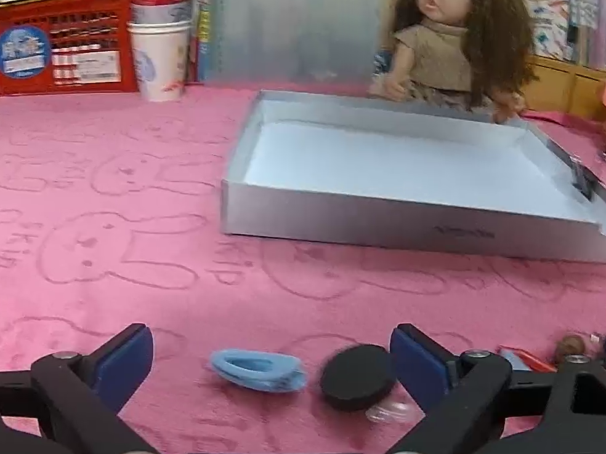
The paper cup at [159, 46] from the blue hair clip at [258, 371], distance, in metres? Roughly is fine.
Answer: Looks like 0.44 m.
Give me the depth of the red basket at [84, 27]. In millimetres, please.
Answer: That's 546 mm.
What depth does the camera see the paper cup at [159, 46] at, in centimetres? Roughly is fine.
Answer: Estimated at 51 cm.
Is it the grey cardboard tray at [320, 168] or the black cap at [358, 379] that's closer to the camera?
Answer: the black cap
